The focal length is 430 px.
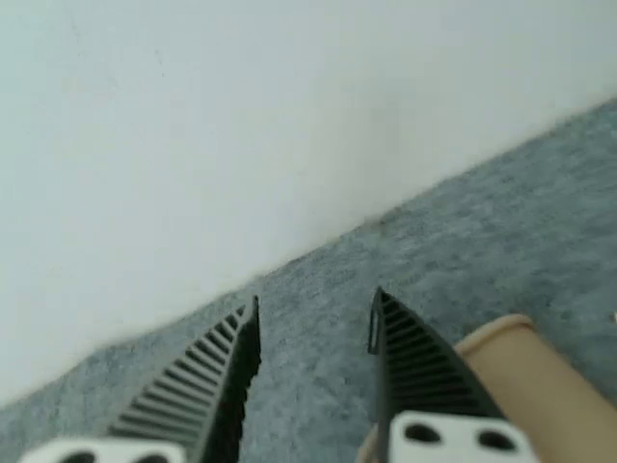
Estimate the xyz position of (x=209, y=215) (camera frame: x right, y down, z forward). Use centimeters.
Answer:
(-5.8, -1.1, 26.0)

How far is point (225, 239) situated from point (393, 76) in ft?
0.445

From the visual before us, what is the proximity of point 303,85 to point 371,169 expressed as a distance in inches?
2.64

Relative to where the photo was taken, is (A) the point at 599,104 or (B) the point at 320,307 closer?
(B) the point at 320,307

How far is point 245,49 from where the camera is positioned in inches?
8.04

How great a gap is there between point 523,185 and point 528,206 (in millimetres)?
15

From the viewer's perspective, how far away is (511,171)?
0.225m

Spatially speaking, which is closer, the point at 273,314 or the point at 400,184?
the point at 273,314

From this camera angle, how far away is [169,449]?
0.074 metres

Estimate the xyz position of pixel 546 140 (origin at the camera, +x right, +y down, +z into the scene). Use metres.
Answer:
(0.126, -0.049, 0.230)

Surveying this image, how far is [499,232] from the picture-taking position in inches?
8.02

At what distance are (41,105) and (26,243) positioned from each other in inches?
3.45

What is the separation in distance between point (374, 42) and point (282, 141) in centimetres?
6.9

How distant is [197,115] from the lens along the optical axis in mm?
220

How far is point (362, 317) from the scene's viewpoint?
20.3 centimetres

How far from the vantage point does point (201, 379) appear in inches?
3.60

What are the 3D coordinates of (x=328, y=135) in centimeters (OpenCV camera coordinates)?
(1.2, -5.5, 24.5)

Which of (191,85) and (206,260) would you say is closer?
(191,85)

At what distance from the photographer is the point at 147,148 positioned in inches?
8.94

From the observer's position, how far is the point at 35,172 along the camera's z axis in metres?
0.226

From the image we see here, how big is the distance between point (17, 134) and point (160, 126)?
0.218ft
